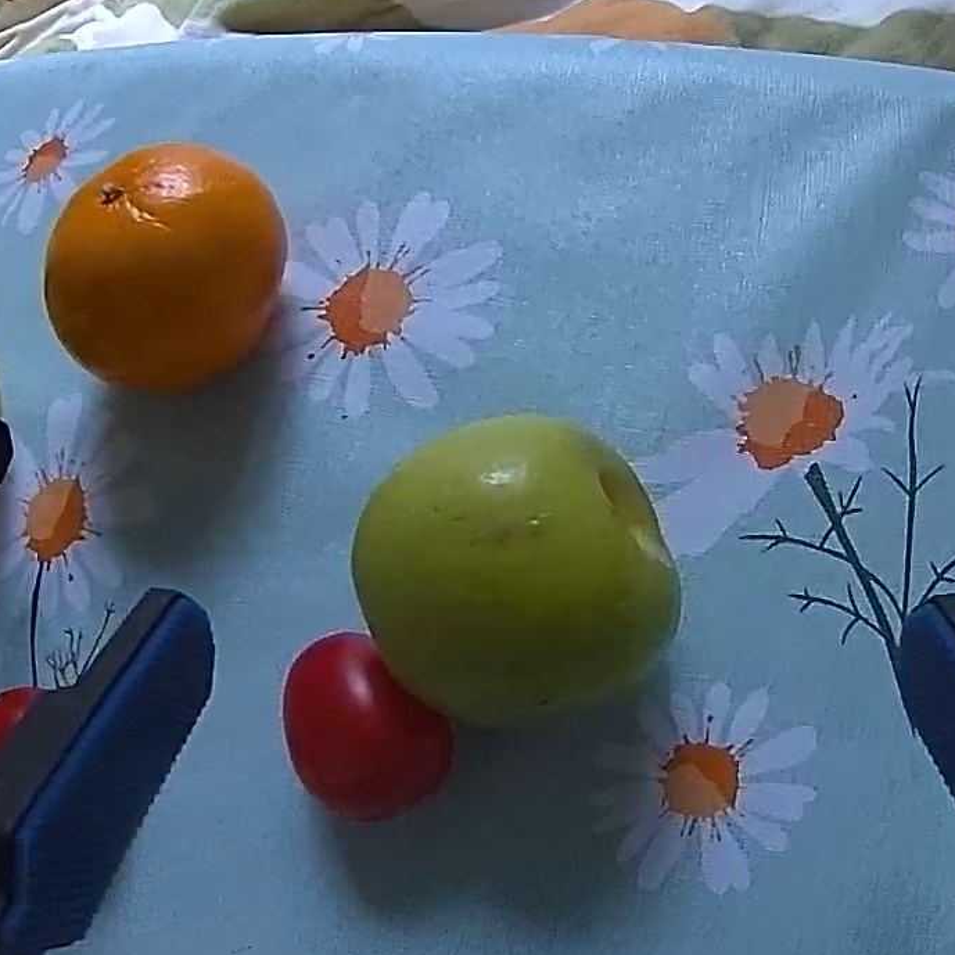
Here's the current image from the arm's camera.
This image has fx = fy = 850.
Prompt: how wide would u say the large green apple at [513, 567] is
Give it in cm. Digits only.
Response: 4.9

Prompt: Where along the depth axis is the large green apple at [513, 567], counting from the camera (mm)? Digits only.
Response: 118

